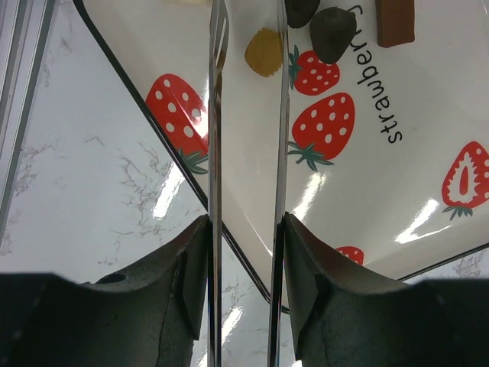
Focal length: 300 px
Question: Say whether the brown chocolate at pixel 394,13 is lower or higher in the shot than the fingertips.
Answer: Higher

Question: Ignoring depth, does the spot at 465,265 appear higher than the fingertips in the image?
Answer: No

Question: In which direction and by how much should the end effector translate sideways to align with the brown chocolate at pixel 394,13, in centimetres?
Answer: 9.9 cm right

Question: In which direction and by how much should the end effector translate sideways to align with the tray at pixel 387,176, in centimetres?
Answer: 11.9 cm right

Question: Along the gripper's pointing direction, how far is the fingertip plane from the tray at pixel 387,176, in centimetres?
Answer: Around 8.6 cm

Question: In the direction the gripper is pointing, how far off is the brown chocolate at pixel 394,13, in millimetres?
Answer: Around 134 mm

